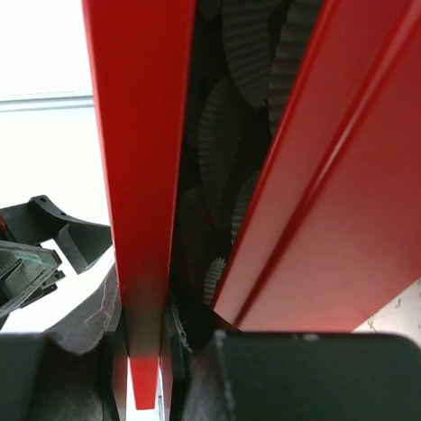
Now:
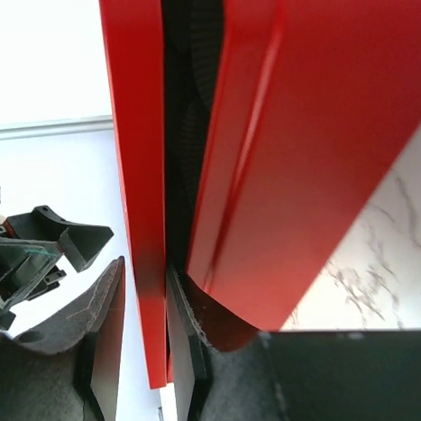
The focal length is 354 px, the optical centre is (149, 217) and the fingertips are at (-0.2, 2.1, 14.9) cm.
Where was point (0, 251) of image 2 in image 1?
out of view
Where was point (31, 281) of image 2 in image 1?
[22, 293]
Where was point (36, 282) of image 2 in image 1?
[28, 294]
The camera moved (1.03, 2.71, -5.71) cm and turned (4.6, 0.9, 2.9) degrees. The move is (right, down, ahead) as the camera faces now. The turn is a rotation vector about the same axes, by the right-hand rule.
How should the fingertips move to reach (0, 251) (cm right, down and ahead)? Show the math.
Same point in image 1: out of view, so can't triangulate
Estimated depth ≈ 35.0 cm
Right of the camera ≈ -14.9 cm
Down from the camera ≈ 3.5 cm
From the fingertips = (right, down, depth) − fingertips = (-14.9, 3.5, 35.0) − (-0.2, 2.1, 14.9) = (-14.7, 1.4, 20.1) cm
Between the fingers? no
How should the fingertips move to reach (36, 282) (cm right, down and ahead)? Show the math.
Same point in image 1: (28, 294)
Lens distortion: small
Corrected for the turn = (28, 294) rotated by (-4.6, -0.9, -2.9) degrees = (24, 331)
Disparity in y = 331 − 282 = 49 px
Pixels from centre = 331 − 217 = 114 px
Depth = (focal length × move down − pixels from centre × move ahead) ÷ disparity = (354 × 2.71 − 114 × (-5.71)) ÷ 49 = (959.34 − (-650.94)) ÷ 49 = 1610.28 ÷ 49 = 32.9 cm
Right of the camera = (x − centre x) × depth ÷ focal length = (36 − 149) × 32.9 ÷ 354 = -10.5 cm
Down from the camera = (y − centre y) × depth ÷ focal length = (282 − 217) × 32.9 ÷ 354 = 6.0 cm
From the fingertips = (right, down, depth) − fingertips = (-10.5, 6.0, 32.9) − (-0.2, 2.1, 14.9) = (-10.3, 3.9, 18.0) cm
Between the fingers? no
